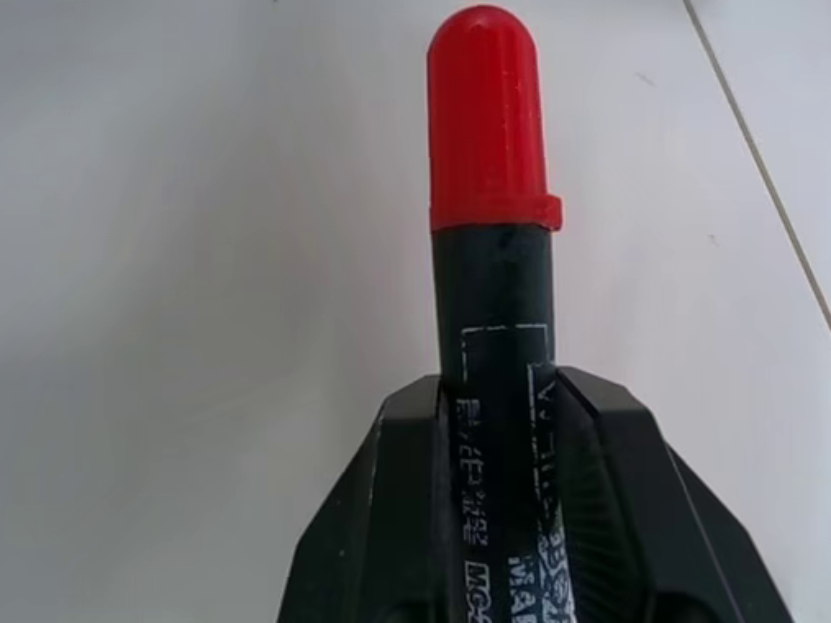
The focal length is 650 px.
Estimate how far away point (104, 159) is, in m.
0.125
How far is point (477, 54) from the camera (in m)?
0.089
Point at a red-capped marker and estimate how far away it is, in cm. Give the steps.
Pixel: (482, 71)
Endpoints: (490, 7), (496, 223)
Size in pixels = √((496 − 490)² + (223 − 7)²) = 216 px
Physical size ≈ 3.1 cm
Depth = focal length × physical size / size in pixels = 650 × 3.1 / 216 = 9.3 cm
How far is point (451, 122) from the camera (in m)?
0.091
